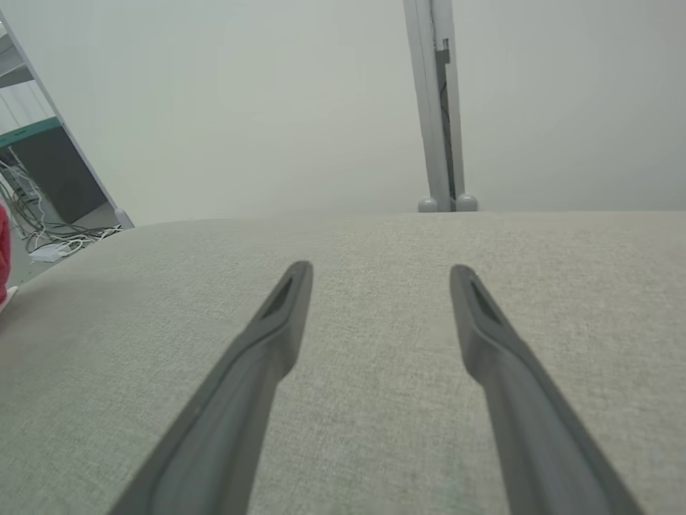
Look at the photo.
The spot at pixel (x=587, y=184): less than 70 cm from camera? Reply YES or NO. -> YES
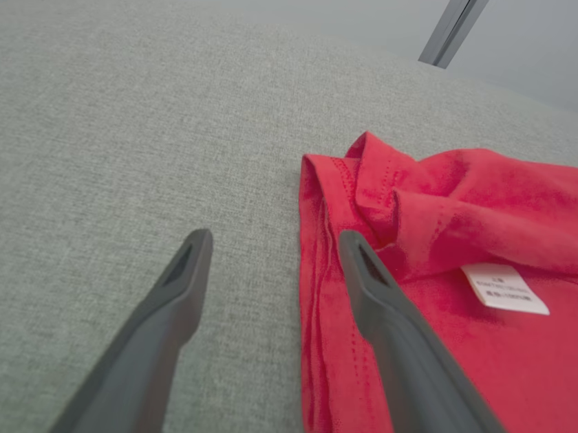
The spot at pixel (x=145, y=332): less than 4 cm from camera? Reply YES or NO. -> NO
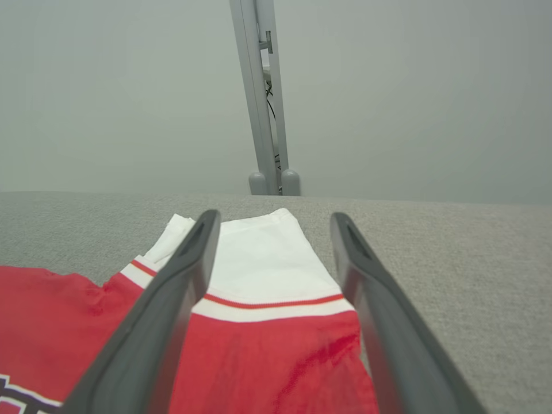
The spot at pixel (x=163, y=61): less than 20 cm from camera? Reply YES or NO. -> NO
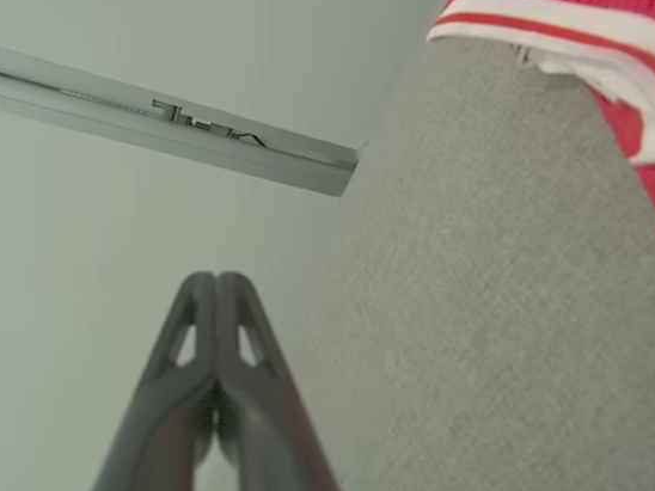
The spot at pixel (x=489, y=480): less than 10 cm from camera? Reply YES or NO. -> NO
